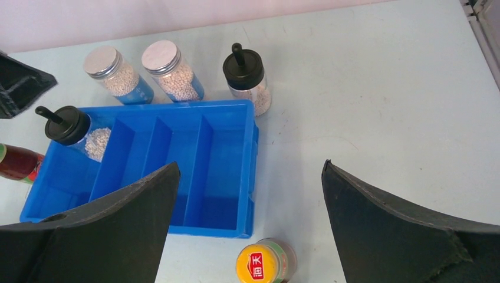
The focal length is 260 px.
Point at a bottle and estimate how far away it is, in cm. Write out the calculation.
Position in the image: (21, 160)
Endpoints: (15, 180), (22, 148)
Span in pixels = √((22 − 15)² + (180 − 148)²) = 33 px
Actual span ≈ 5.2 cm
Distance = focal length × actual span ÷ span in pixels = 260 × 5.2 ÷ 33 = 41.0 cm
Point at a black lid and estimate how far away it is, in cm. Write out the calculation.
Position in the image: (242, 66)
Endpoints: (225, 60), (262, 79)
Span in pixels = √((262 − 225)² + (79 − 60)²) = 42 px
Actual span ≈ 6.7 cm
Distance = focal length × actual span ÷ span in pixels = 260 × 6.7 ÷ 42 = 41.5 cm
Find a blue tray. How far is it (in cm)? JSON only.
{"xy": [200, 135], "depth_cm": 41.1}
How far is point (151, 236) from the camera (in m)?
0.110
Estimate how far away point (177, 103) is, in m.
0.407
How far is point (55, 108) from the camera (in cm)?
57.8
